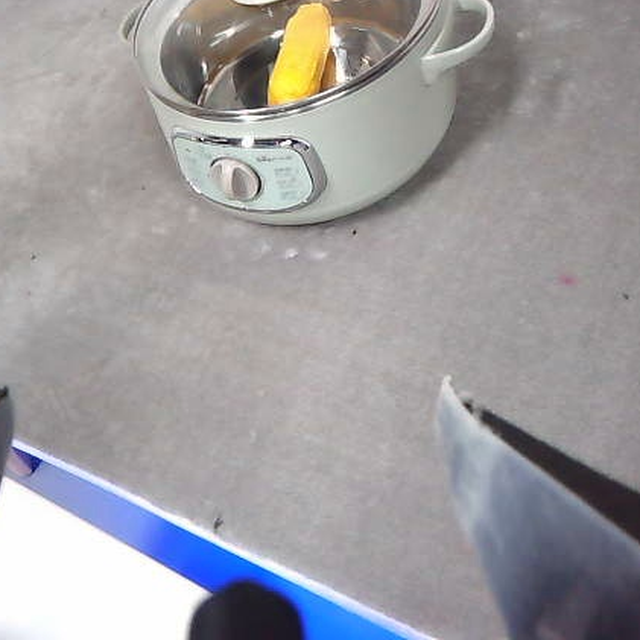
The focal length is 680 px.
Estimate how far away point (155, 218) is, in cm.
62.4
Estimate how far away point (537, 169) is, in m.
0.54
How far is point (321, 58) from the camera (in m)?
0.51
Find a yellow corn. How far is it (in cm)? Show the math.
Location: (303, 52)
Opposite edges: (279, 50), (327, 60)
Apparent size = √((327 - 279)² + (60 - 50)²) = 49 px
Actual size ≈ 3.6 cm
Distance from the camera = focal length × actual size / apparent size = 680 × 3.6 / 49 = 50.0 cm
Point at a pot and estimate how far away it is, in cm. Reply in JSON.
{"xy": [394, 140], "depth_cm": 49.6}
